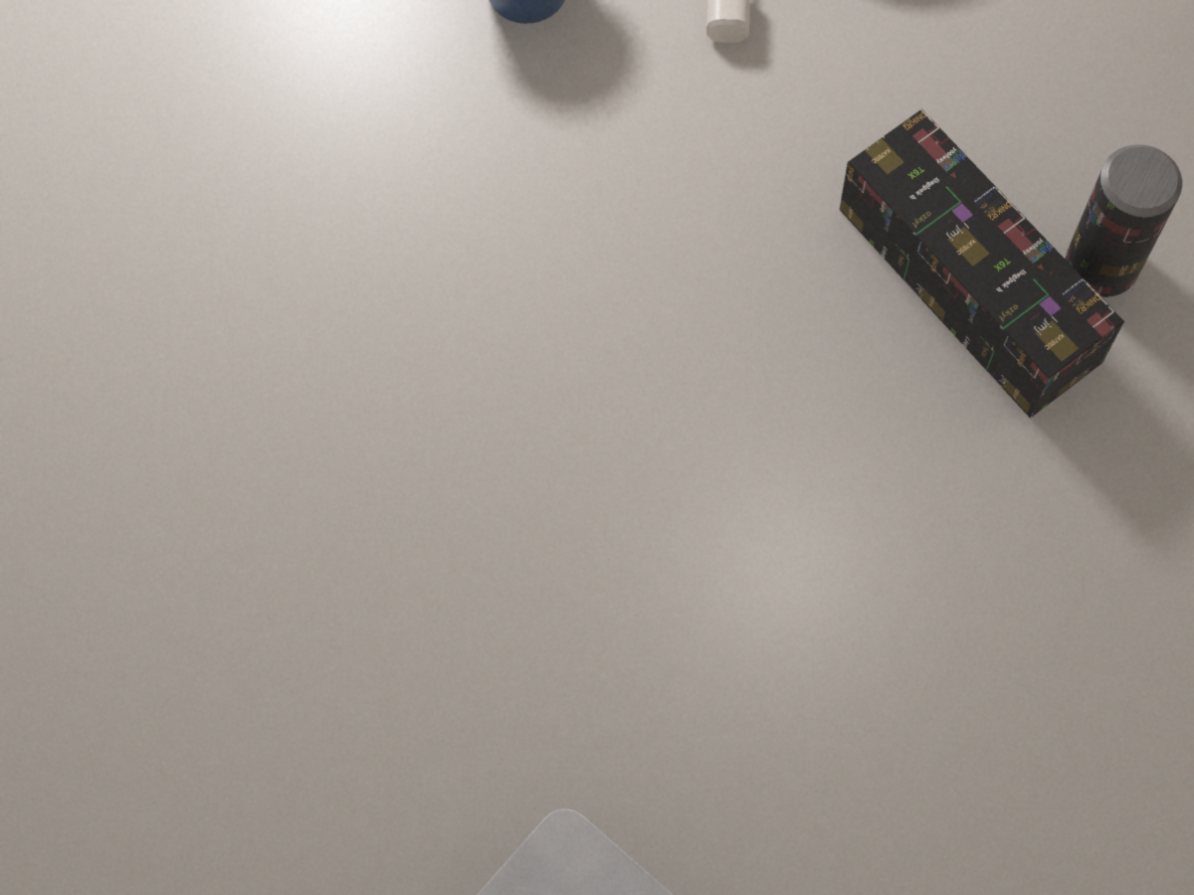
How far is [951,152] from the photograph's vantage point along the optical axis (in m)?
1.378

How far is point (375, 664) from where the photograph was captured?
4.403 feet

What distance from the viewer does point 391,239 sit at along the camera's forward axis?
1453 mm

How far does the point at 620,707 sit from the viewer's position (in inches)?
52.21

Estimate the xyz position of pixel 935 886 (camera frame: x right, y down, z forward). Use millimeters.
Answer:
(218, 282, 1278)

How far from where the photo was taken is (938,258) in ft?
4.432

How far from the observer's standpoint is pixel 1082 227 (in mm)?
1364

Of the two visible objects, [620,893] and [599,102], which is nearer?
[620,893]

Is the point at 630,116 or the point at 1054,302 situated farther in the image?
the point at 630,116

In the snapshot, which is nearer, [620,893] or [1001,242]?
[620,893]

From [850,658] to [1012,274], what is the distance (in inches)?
11.09

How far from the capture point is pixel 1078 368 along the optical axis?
1.355m

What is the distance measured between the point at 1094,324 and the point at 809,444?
0.209 meters

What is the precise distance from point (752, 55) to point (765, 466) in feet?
1.080

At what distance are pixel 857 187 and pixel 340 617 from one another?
46.6cm

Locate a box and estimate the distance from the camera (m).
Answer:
(977,263), 1.349 m

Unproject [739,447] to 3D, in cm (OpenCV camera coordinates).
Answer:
(10.0, 0.0, 138.7)

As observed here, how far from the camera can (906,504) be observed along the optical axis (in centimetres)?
136.8
